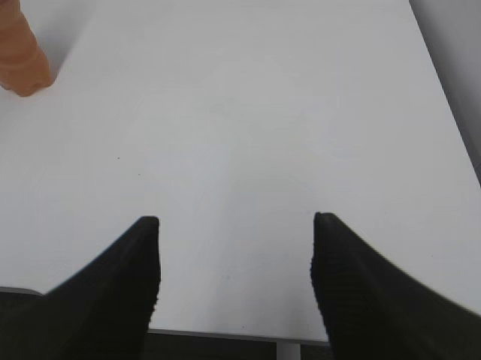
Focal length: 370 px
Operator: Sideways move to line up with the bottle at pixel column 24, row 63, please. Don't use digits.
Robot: twenty-three centimetres to the left
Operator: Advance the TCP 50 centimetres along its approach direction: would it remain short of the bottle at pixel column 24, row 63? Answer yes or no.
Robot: no
